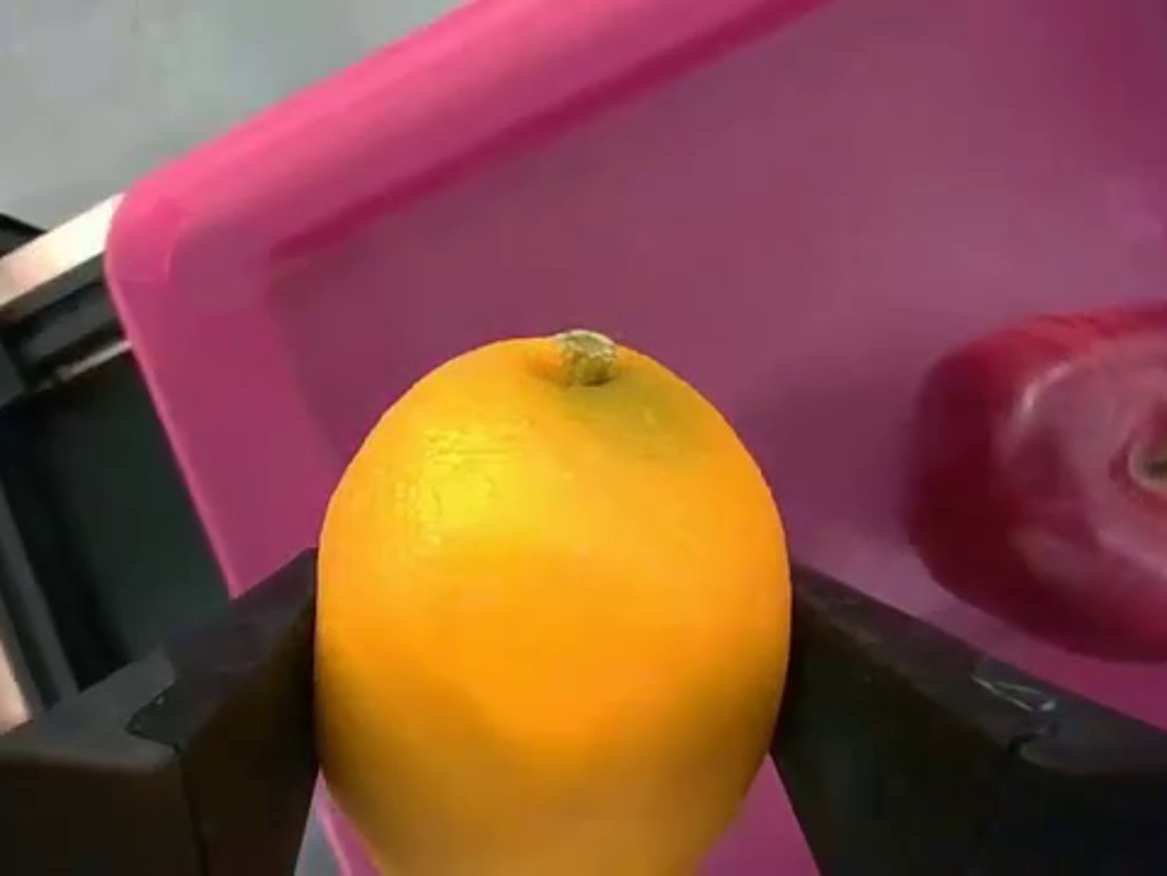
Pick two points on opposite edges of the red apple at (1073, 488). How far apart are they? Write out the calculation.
Actual size ≈ 6.1 cm
Opposite edges: (1073, 315), (1073, 648)
Apparent size = 648 - 315 = 333 px
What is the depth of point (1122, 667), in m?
0.195
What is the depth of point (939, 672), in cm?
6.9
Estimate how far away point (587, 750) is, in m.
0.075
